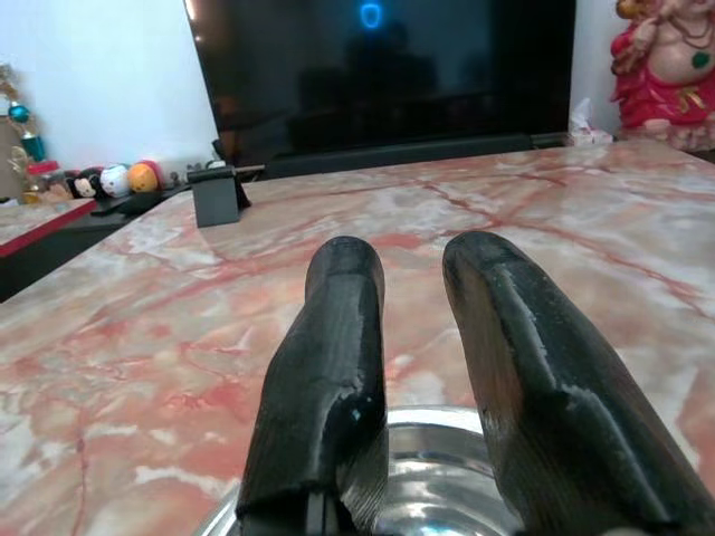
Tell me the distance between the spot at (197, 313) and the spot at (496, 277). (in centimetres) Reply in plain English. It comes to 39.9cm.
distance camera the spot at (156, 418)
(in centimetres) Reply in plain English. Estimated at 30.4cm.
The spot at (396, 207) vs the spot at (70, 217), which is nearer the lens? Reply in plain English. Going with the spot at (396, 207).
what depth is the spot at (197, 313) at
(in centimetres) Reply in plain English. Roughly 43.1cm.
depth check: the spot at (98, 299) vs the spot at (382, 396), which is farther
Reply in plain English. The spot at (98, 299), by depth.
